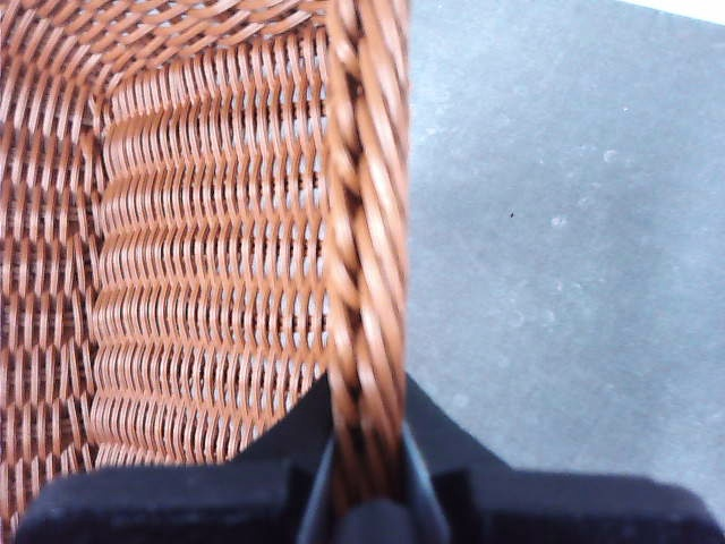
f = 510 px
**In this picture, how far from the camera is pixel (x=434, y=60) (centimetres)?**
approximately 55.1 centimetres

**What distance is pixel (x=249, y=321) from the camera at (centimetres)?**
approximately 19.6 centimetres

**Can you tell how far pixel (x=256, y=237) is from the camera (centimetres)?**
approximately 19.7 centimetres

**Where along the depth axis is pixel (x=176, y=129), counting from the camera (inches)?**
approximately 8.7 inches

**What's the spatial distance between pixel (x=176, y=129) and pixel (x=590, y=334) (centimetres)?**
approximately 34.3 centimetres

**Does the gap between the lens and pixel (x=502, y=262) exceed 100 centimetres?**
no

